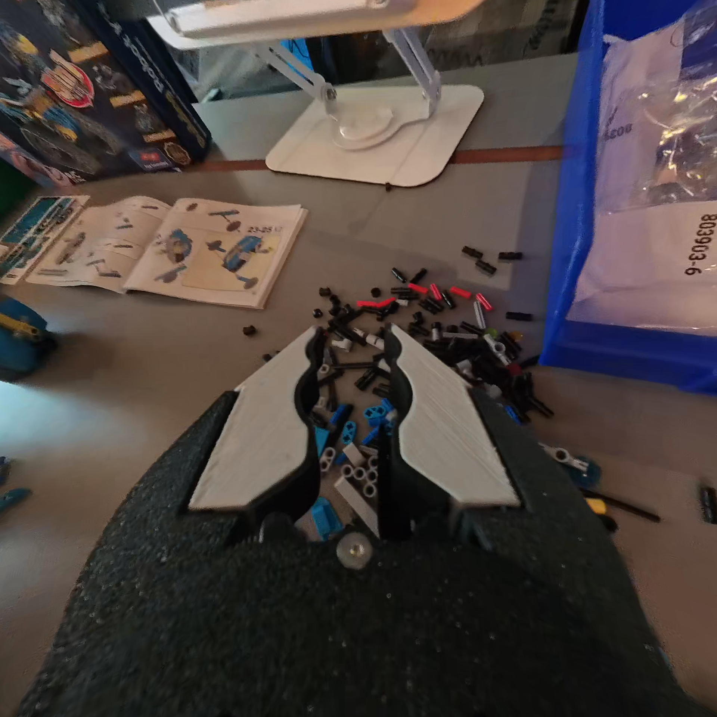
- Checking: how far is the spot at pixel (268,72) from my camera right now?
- 2132 mm.
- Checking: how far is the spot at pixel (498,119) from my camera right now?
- 310 mm.
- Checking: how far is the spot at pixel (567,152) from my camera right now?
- 218 mm.
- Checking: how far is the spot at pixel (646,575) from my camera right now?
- 140 mm.
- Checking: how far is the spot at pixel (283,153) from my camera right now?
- 373 mm.
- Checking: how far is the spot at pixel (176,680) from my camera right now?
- 39 mm.
